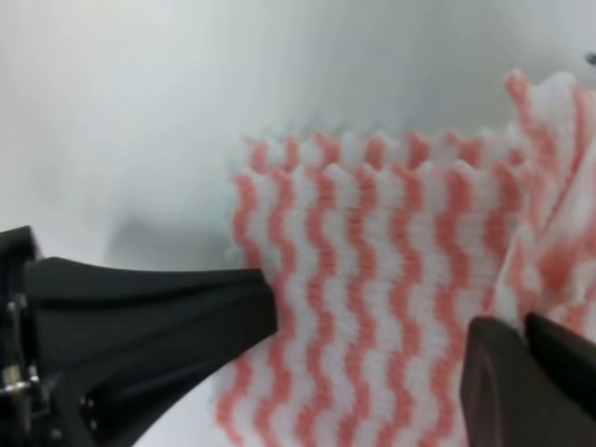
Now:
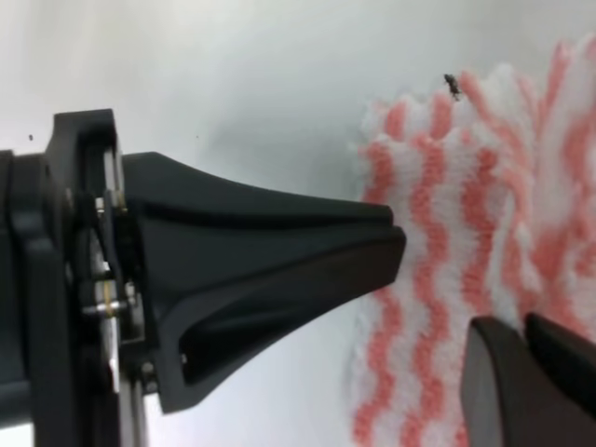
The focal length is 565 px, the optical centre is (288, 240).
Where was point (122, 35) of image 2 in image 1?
[39, 118]
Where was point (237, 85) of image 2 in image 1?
[134, 150]
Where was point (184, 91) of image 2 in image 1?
[93, 159]
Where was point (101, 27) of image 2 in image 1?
[22, 113]
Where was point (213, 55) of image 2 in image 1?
[113, 127]
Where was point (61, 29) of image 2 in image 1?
out of view
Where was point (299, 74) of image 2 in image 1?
[181, 137]
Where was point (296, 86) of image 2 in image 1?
[180, 146]
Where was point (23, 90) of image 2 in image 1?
out of view
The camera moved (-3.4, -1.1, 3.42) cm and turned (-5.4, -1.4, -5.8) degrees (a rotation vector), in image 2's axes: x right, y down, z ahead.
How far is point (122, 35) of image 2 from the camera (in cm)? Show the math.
In image 1: (39, 118)
Lens distortion: small
Corrected for the turn = (39, 118) rotated by (5.4, 1.4, 5.8) degrees = (65, 38)
Parallax in x = 65 - 122 = -57 px
Pixels from centre = 65 - 288 = -223 px
Depth = (focal length * move right - pixels from centre * move ahead) / parallax = (565 * (-3.4) - (-223) * 3.42) / (-57) = (-1921 - (-762.66)) / (-57) = -1158.34 / (-57) = 20.3 cm
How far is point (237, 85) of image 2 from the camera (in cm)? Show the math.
In image 1: (134, 150)
Lens distortion: small
Corrected for the turn = (134, 150) rotated by (5.4, 1.4, 5.8) degrees = (158, 80)
Parallax in x = 158 - 237 = -79 px
Pixels from centre = 158 - 288 = -130 px
Depth = (focal length * move right - pixels from centre * move ahead) / parallax = (565 * (-3.4) - (-130) * 3.42) / (-79) = (-1921 - (-444.6)) / (-79) = -1476.4 / (-79) = 18.7 cm
